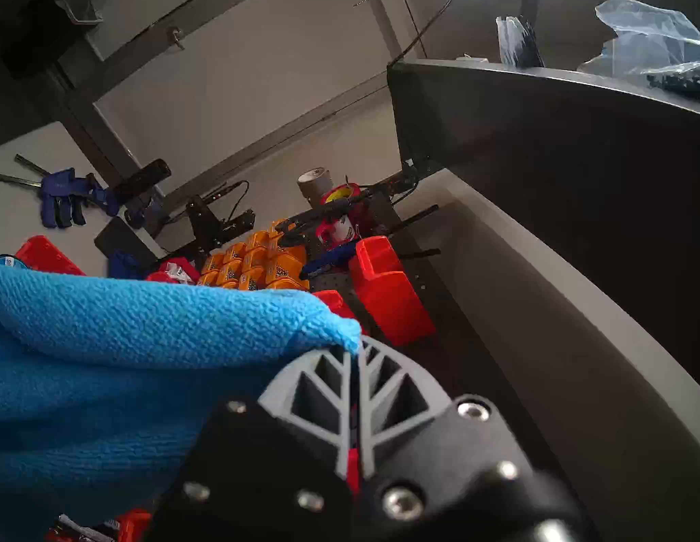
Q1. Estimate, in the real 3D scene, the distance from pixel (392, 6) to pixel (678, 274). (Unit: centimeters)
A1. 241.4 centimeters

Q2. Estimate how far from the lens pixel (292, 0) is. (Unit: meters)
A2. 1.857 meters

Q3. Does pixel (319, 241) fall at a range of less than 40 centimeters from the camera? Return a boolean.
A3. False

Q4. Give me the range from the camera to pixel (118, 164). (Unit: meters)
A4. 2.246 meters

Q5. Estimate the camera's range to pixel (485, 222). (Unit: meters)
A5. 0.842 meters

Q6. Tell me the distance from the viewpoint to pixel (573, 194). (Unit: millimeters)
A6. 382 millimeters

